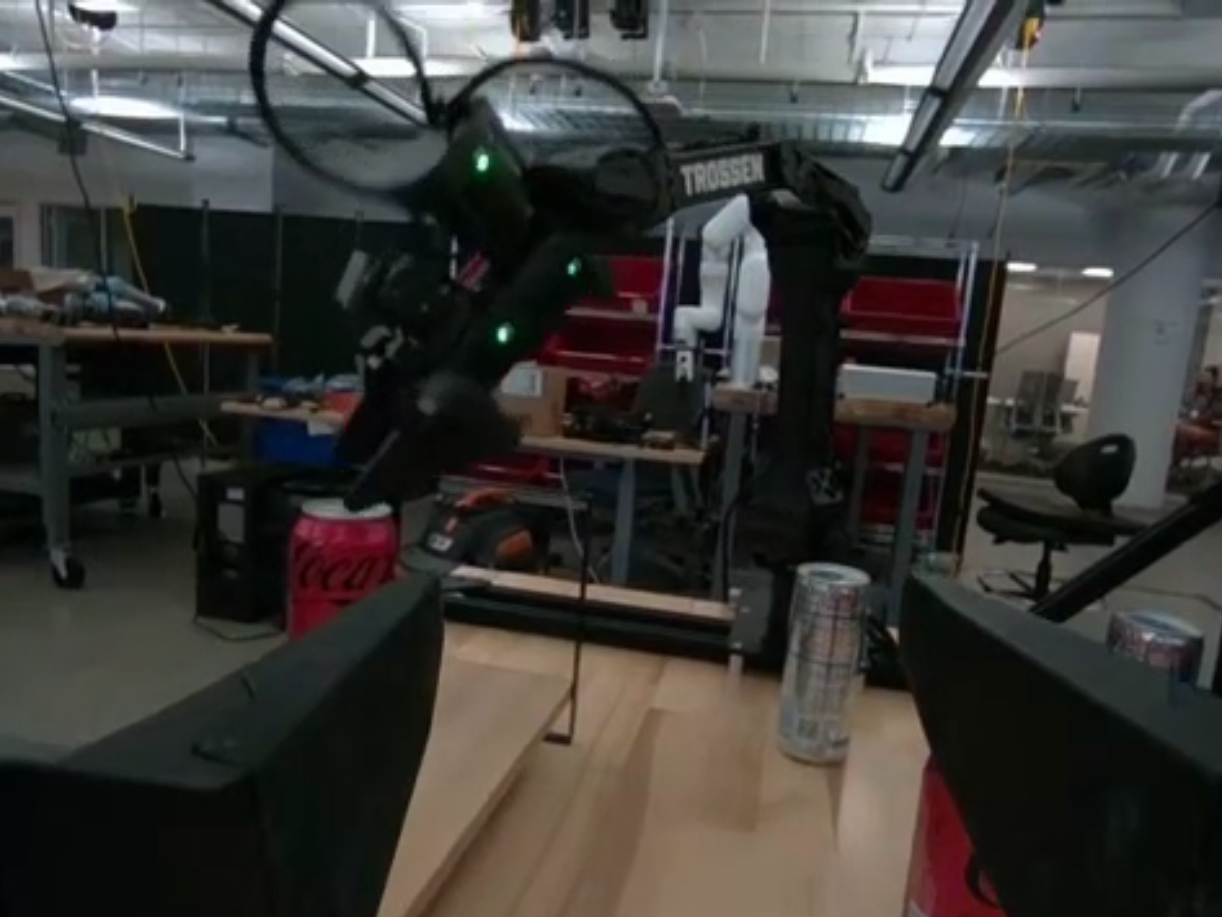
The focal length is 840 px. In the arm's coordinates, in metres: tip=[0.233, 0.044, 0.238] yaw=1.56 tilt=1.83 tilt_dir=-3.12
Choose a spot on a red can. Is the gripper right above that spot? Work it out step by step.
Red can: pixel (344, 541)
Going straight down, the gripper lands: below the image
Gap right in the image: about -0.176 m
Gap up in the image: about 0.406 m
Image right, in the arm's axes = (cos(yaw), sin(yaw)) = (cos(1.56), sin(1.56)) = (0.011, 1.000)
Image up, in the arm's axes = (-sin(yaw), cos(yaw)) = (-1.000, 0.011)
Move = gap right * image right + gap up * image up = -0.176 * (0.011, 1.000) + 0.406 * (-1.000, 0.011) = (-0.408, -0.172) m
Goal = tip + move = (0.233, 0.044) + (-0.408, -0.172) = (-0.175, -0.128) m
Length of the move = sqrt((-0.408)^2 + (-0.172)^2) = 0.443 m
Lined up (within 0.02 m)? 0.443 >= 0.02, so no
